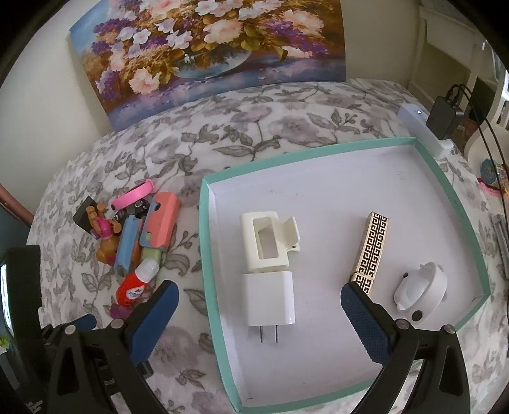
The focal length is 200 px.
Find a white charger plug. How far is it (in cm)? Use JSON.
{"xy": [269, 297], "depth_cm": 13.8}
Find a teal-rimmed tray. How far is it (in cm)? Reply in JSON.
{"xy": [203, 241], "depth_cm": 17.2}
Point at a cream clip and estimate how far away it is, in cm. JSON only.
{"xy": [265, 241], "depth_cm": 16.2}
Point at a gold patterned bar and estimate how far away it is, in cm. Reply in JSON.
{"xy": [370, 251], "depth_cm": 15.0}
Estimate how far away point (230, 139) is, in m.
0.266
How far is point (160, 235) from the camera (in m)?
0.194
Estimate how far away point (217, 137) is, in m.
0.273
